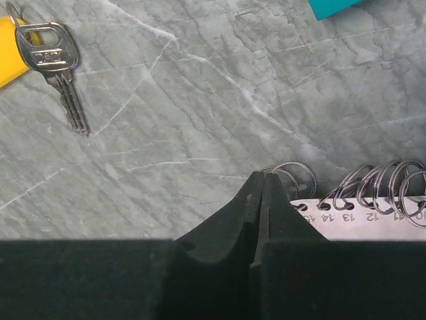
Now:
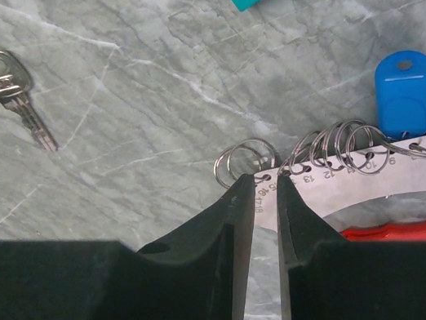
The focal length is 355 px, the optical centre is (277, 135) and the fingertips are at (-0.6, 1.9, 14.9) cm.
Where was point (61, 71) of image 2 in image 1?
[112, 54]
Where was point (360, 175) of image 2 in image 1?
[408, 225]
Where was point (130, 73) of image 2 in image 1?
[181, 69]
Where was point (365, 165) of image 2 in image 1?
[416, 214]
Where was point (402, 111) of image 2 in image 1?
out of view
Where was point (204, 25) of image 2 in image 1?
[271, 30]
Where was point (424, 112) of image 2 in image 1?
out of view
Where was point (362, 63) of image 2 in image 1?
out of view
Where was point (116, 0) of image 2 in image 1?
out of view
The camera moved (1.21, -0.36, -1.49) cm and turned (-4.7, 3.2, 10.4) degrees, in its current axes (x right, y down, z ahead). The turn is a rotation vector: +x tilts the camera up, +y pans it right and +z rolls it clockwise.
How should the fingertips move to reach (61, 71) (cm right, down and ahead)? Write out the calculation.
Match in image 1: (112, 54)
Lens distortion: small
Corrected for the turn = (112, 54) rotated by (4.7, -3.2, -10.4) degrees = (68, 55)
Parallax in y = 55 − 71 = -16 px
Pixels from centre = 55 − 135 = -80 px
Depth = (focal length × move down − pixels from centre × move ahead) / parallax = (355 × (-0.36) − (-80) × (-1.49)) / (-16) = (-127.8 − 119.2) / (-16) = -247 / (-16) = 15.4 cm
Right of the camera = (x − centre x) × depth / focal length = (61 − 277) × 15.4 / 355 = -9.4 cm
Down from the camera = (y − centre y) × depth / focal length = (71 − 135) × 15.4 / 355 = -2.8 cm
Offset = (right, down, depth) − fingertips = (-9.4, -2.8, 15.4) − (-0.6, 1.9, 14.9) = (-8.8, -4.7, 0.5) cm
Would closing now pinch that exact spot? no
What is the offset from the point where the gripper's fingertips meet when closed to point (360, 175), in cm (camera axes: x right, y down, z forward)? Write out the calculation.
Match in image 1: (408, 225)
Lens distortion: small
Corrected for the turn = (408, 225) rotated by (4.7, -3.2, -10.4) degrees = (395, 171)
Parallax in x = 395 − 360 = 35 px
Pixels from centre = 395 − 277 = 118 px
Depth = (focal length × move right − pixels from centre × move ahead) / parallax = (355 × 1.21 − 118 × (-1.49)) / 35 = (429.55 − (-175.82)) / 35 = 605.37 / 35 = 17.3 cm
Right of the camera = (x − centre x) × depth / focal length = (360 − 277) × 17.3 / 355 = 4.0 cm
Down from the camera = (y − centre y) × depth / focal length = (175 − 135) × 17.3 / 355 = 1.9 cm
Offset = (right, down, depth) − fingertips = (4.0, 1.9, 17.3) − (-0.6, 1.9, 14.9) = (4.6, 0.0, 2.4) cm
Would closing now pinch that exact spot? no
